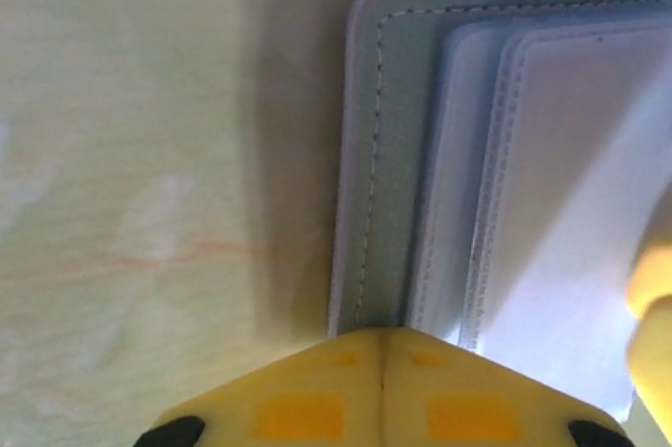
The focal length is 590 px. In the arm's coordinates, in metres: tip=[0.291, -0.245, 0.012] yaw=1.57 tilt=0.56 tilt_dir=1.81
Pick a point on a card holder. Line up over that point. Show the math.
Card holder: pixel (378, 156)
Spot straight below the gripper: (382, 323)
Offset right in the image ≈ -0.002 m
Offset up in the image ≈ 0.031 m
Image right, in the arm's axes = (cos(yaw), sin(yaw)) = (cos(1.57), sin(1.57)) = (0.001, 1.000)
Image up, in the arm's axes = (-sin(yaw), cos(yaw)) = (-1.000, 0.001)
Move = offset right × image right + offset up × image up = -0.002 × (0.001, 1.000) + 0.031 × (-1.000, 0.001) = (-0.031, -0.002) m
Target = tip + move = (0.291, -0.245) + (-0.031, -0.002) = (0.260, -0.247) m
Length of the move = √((-0.031)² + (-0.002)²) = 0.031 m
Lined up before the move (within 0.02 m)? 0.031 ≥ 0.02, so no
